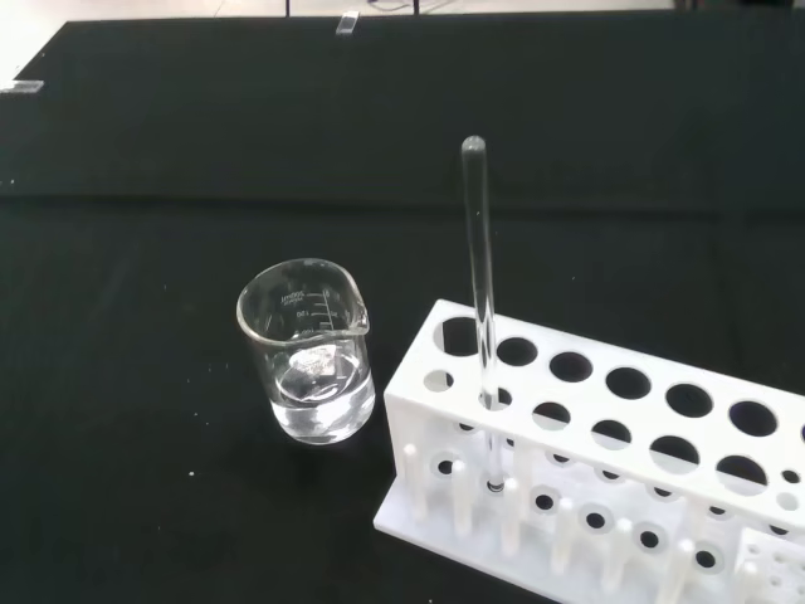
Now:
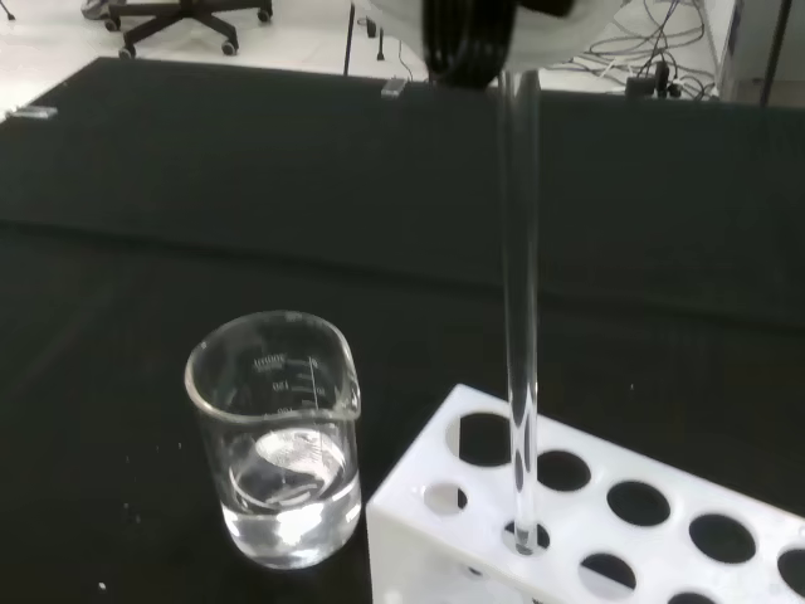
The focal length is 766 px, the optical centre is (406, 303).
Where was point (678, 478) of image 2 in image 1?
[598, 347]
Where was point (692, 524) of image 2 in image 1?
[607, 376]
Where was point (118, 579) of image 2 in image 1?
[202, 465]
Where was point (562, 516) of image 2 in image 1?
[519, 382]
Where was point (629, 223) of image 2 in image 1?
[565, 138]
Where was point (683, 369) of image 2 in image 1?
[612, 261]
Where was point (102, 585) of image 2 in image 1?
[191, 473]
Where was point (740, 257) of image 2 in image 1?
[656, 160]
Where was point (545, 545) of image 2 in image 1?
[508, 402]
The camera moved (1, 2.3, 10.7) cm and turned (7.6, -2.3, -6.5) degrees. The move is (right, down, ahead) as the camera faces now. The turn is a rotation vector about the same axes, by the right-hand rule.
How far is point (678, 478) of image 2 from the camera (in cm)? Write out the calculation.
Same point in image 1: (598, 347)
Lens distortion: small
With the camera's turn undone = (598, 347) rotated by (-7.6, 2.3, 6.5) degrees = (623, 475)
Shift in x = 623 − 678 = -55 px
Pixels from centre = 623 − 406 = 217 px
Depth = (focal length × move right − pixels from centre × move ahead) / shift = (766 × 1 − 217 × 10.7) / (-55) = (766 − 2321.9) / (-55) = -1555.9 / (-55) = 28.3 cm
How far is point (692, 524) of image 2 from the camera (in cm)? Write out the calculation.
Same point in image 1: (607, 376)
Lens distortion: small
With the camera's turn undone = (607, 376) rotated by (-7.6, 2.3, 6.5) degrees = (630, 507)
Shift in x = 630 − 692 = -62 px
Pixels from centre = 630 − 406 = 224 px
Depth = (focal length × move right − pixels from centre × move ahead) / shift = (766 × 1 − 224 × 10.7) / (-62) = (766 − 2396.8) / (-62) = -1630.8 / (-62) = 26.3 cm
